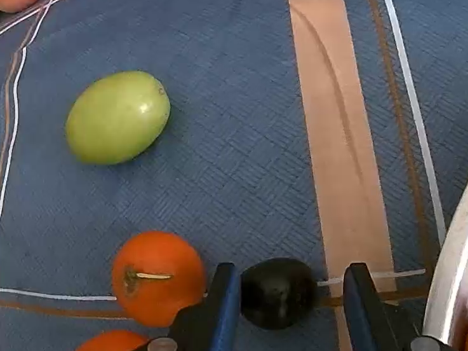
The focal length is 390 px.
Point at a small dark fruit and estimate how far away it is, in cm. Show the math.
Location: (277, 289)
Opposite edges: (278, 258), (278, 329)
Span in the image = 329 − 258 = 71 px
True span ≈ 2.4 cm
Distance from the camera = focal length × true span / span in the image = 390 × 2.4 / 71 = 13.2 cm
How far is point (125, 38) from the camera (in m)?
0.206
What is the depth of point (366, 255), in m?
0.137
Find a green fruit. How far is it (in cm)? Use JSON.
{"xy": [122, 112], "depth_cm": 15.1}
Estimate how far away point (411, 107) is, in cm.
15.0
